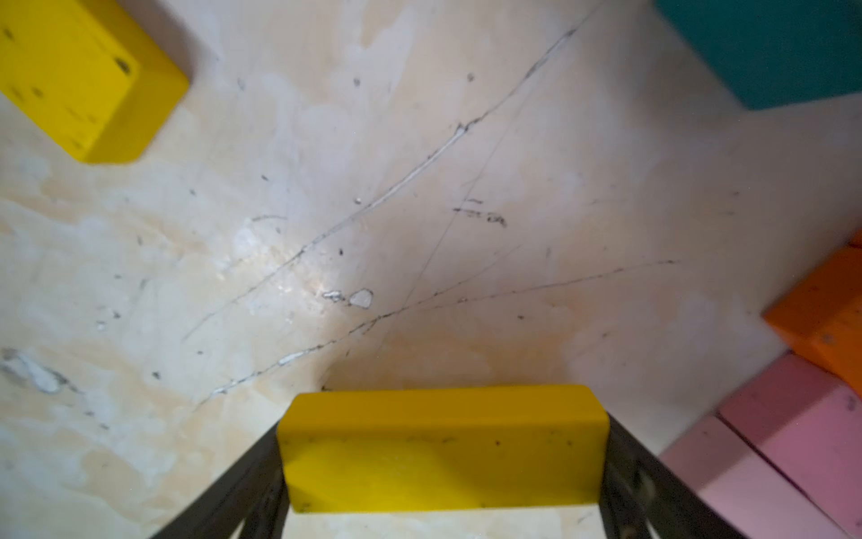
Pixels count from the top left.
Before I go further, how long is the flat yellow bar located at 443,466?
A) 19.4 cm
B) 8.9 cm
B
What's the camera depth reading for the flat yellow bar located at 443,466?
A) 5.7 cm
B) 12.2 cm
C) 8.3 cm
C
